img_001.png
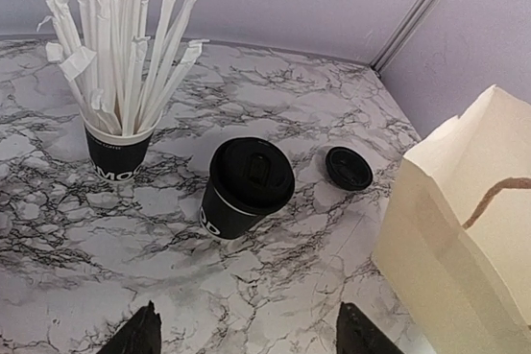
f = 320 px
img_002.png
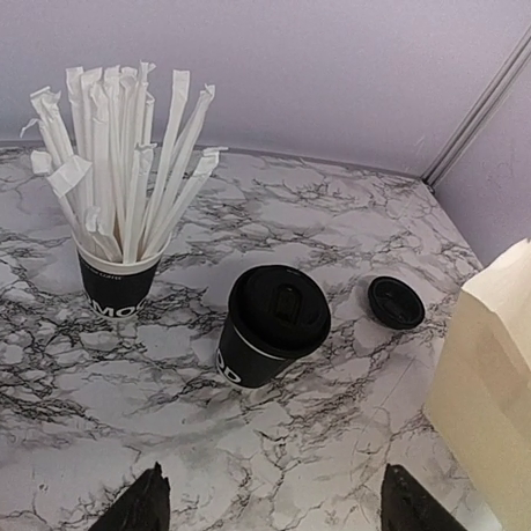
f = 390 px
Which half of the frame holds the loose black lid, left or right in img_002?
right
